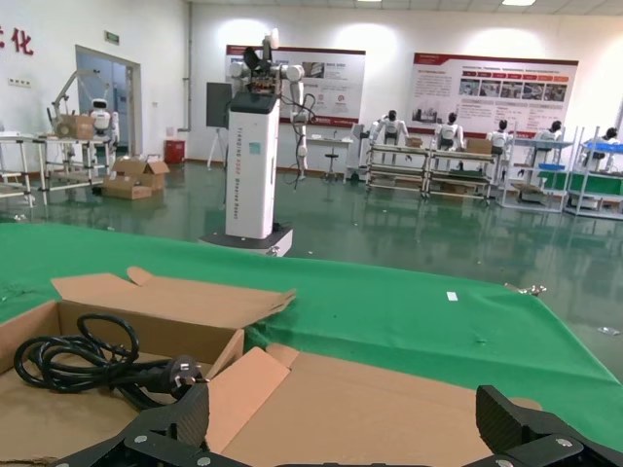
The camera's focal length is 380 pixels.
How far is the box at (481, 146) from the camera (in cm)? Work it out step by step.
Actual size ~ 35.2 cm
Opposite edges: (467, 145), (492, 148)
Size in the image = sqrt((492 - 467)**2 + (148 - 145)**2) = 25 px
Distance = focal length * actual size / size in the image = 380 * 35.2 / 25 = 535.0 cm
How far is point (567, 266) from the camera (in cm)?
333.3
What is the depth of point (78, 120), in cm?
443.1
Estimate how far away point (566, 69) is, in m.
5.678
